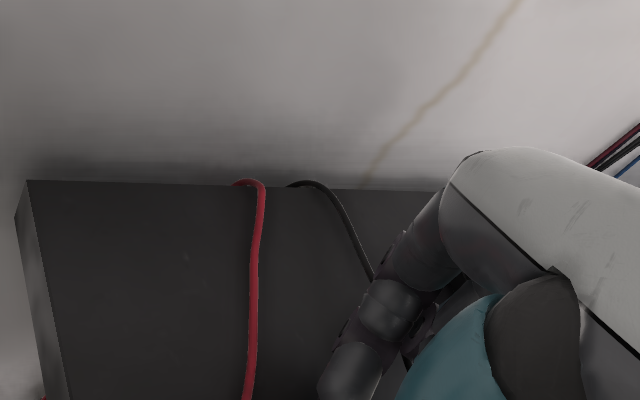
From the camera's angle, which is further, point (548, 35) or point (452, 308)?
point (548, 35)

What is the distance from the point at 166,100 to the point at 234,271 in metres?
0.074

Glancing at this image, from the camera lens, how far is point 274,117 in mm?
265

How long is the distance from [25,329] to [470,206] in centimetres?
28.7

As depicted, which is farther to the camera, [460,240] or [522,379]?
[460,240]

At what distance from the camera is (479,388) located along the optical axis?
3.63 inches

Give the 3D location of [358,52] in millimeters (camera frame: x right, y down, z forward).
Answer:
(17, -66, 253)

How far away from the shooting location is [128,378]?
18.0cm

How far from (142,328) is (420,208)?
0.633 feet

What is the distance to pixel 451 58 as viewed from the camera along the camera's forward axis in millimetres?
285

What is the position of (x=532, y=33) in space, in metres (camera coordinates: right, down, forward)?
(0.111, -0.087, 0.297)

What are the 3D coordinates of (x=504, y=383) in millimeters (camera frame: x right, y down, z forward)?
(30, 29, 91)

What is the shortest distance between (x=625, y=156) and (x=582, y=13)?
0.254 meters

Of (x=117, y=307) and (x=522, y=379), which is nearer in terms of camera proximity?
(x=522, y=379)

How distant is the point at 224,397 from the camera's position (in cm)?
19.3

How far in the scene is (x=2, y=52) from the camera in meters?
0.183

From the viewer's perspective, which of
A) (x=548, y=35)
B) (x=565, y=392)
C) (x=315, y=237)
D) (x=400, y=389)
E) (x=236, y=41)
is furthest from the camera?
(x=548, y=35)

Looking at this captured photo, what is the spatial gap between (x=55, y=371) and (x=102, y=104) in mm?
98

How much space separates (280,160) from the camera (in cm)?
29.4

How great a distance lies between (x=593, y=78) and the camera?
0.365 m

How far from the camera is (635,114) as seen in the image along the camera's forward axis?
441mm

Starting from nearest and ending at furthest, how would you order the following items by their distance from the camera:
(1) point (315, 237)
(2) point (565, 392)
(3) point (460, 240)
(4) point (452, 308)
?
(2) point (565, 392), (3) point (460, 240), (4) point (452, 308), (1) point (315, 237)

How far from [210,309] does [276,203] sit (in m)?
0.074
